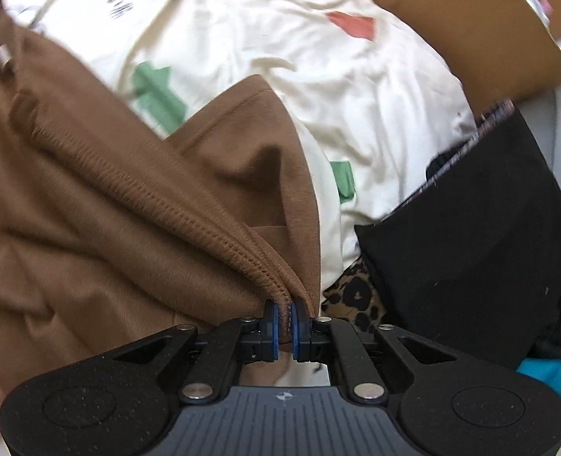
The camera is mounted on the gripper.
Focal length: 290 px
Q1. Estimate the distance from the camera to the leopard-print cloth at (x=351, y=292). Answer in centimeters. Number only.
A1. 22.0

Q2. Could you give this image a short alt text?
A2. A black gripper pinches a fold of brown fabric above a pile of assorted cloths.

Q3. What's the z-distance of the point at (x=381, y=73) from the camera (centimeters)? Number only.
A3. 30.0

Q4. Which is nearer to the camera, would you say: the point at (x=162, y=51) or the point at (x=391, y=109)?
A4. point at (x=162, y=51)

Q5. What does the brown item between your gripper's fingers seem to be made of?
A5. Soft woven or knit fabric

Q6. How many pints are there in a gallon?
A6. 8 pints

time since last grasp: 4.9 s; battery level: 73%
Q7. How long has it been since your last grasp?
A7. 4.9 seconds

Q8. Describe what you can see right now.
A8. My black gripper is closed around a fold of brown fabric, with white patterned, black and leopard-print cloths lying nearby.

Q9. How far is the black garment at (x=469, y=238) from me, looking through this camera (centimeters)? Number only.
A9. 20.0

